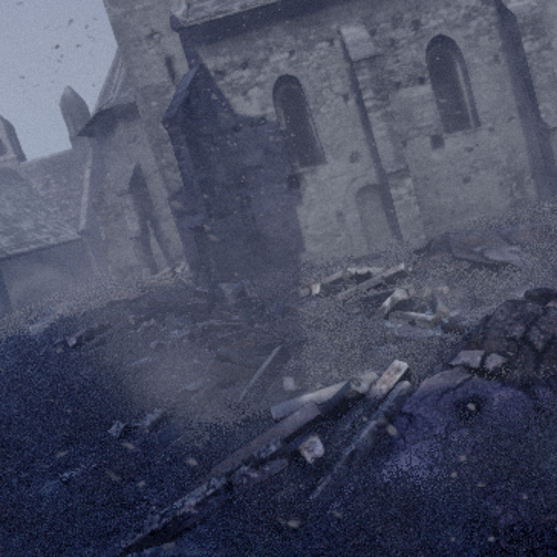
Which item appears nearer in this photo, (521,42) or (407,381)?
(407,381)

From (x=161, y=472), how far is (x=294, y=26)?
11656 millimetres

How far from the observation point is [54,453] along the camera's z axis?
639 cm

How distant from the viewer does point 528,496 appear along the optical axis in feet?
9.84

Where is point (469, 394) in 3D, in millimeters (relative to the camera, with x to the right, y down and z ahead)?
(1592, 955, 3953)

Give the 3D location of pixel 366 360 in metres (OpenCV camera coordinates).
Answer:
(1.08, 0.97, 5.87)

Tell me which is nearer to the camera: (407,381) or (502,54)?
(407,381)

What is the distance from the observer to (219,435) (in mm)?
5038

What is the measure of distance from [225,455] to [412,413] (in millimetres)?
1766

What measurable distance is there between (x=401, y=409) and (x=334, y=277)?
17.8ft

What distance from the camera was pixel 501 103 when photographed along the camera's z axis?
12.7m

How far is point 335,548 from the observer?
310 cm

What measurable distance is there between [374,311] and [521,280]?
7.70ft

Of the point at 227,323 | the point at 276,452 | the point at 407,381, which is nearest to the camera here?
the point at 276,452

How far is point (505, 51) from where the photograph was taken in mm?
12376

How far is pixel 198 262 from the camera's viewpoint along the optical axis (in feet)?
55.1

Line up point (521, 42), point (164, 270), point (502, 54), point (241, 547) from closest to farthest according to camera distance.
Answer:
point (241, 547), point (521, 42), point (502, 54), point (164, 270)

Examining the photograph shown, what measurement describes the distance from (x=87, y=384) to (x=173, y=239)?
42.6ft

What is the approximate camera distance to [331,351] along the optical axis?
6.55 metres

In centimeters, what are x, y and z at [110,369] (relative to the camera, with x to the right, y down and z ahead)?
(-287, 157, 918)

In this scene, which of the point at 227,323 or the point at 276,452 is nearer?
the point at 276,452

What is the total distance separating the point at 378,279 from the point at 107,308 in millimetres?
9706

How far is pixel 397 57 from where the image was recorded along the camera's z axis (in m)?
12.7
